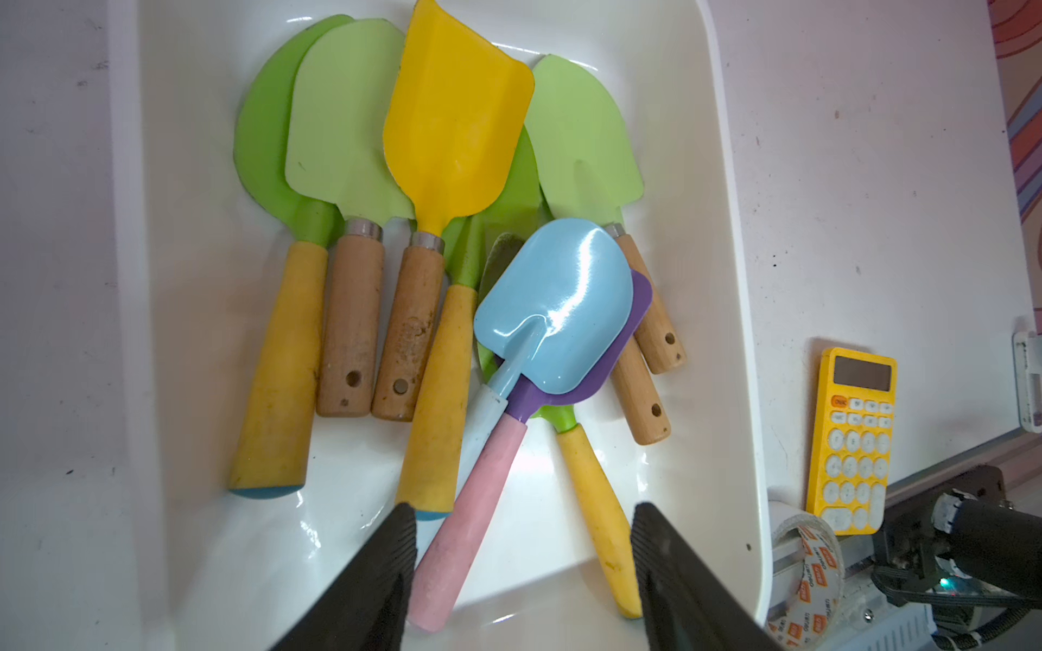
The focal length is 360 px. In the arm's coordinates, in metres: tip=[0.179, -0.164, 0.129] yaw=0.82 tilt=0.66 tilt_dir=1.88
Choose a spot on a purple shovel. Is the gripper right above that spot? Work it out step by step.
Purple shovel: pixel (481, 501)
Spot straight below the gripper: (465, 456)
Gap right in the image ≈ 0.012 m
Gap up in the image ≈ -0.026 m
Image right, in the arm's axes = (cos(yaw), sin(yaw)) = (cos(0.82), sin(0.82)) = (0.682, 0.731)
Image up, in the arm's axes = (-sin(yaw), cos(yaw)) = (-0.731, 0.682)
Move = gap right × image right + gap up × image up = 0.012 × (0.682, 0.731) + (-0.026) × (-0.731, 0.682) = (0.027, -0.009) m
Target = tip + move = (0.179, -0.164) + (0.027, -0.009) = (0.206, -0.173) m
Length of the move = √(0.027² + (-0.009)²) = 0.028 m
Lined up (within 0.02 m)? 0.028 ≥ 0.02, so no
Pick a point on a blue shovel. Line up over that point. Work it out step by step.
Blue shovel: pixel (554, 305)
Spot straight below the gripper: (465, 456)
Gap right in the image ≈ 0.045 m
Gap up in the image ≈ 0.066 m
Image right, in the arm's axes = (cos(yaw), sin(yaw)) = (cos(0.82), sin(0.82)) = (0.682, 0.731)
Image up, in the arm's axes = (-sin(yaw), cos(yaw)) = (-0.731, 0.682)
Move = gap right × image right + gap up × image up = 0.045 × (0.682, 0.731) + 0.066 × (-0.731, 0.682) = (-0.018, 0.078) m
Target = tip + move = (0.179, -0.164) + (-0.018, 0.078) = (0.161, -0.086) m
Length of the move = √((-0.018)² + 0.078²) = 0.080 m
Already lined up (within 0.02 m)? 0.080 ≥ 0.02, so no
